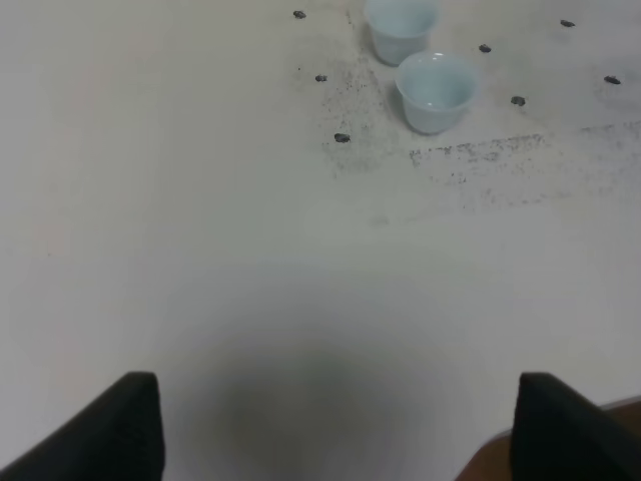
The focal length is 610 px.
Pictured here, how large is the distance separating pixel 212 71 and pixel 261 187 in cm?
12.1

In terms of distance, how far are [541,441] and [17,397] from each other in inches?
11.53

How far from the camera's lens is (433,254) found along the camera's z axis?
368mm

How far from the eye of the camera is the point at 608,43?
484 mm

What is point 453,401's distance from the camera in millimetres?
316

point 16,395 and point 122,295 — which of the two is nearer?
point 16,395

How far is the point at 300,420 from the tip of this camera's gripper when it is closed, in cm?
19.4

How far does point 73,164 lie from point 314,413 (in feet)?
0.763

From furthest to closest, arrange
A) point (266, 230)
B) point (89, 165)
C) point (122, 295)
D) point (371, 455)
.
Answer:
point (89, 165) → point (266, 230) → point (122, 295) → point (371, 455)

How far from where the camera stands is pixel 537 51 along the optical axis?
47.7cm

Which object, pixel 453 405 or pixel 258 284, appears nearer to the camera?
pixel 453 405

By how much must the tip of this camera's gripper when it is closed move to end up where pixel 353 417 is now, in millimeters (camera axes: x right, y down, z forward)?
(10, 58, 186)

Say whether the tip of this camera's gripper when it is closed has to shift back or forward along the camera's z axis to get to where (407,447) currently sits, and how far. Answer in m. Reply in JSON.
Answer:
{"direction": "forward", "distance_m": 0.178}

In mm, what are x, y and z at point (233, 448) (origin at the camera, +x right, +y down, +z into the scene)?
(-45, 100, 299)

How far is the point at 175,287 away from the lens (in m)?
0.351

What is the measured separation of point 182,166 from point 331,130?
10.5 cm

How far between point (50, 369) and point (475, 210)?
26.3 cm

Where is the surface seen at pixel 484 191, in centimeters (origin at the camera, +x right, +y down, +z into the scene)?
(10.3, -3.4, 39.7)

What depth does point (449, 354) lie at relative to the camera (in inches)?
13.01

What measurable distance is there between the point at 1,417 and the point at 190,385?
24.5cm

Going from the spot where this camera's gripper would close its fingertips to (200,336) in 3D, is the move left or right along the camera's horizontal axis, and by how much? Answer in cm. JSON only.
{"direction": "left", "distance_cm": 7.2}

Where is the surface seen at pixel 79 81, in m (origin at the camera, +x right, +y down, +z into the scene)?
(-0.181, -0.120, 0.451)

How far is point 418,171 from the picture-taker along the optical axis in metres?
0.405

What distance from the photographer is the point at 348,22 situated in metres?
0.495

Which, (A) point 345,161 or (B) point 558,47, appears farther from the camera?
(B) point 558,47

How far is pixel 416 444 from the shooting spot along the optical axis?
0.993 feet

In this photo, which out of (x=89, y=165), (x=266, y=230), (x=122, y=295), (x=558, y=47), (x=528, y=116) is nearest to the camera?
(x=122, y=295)
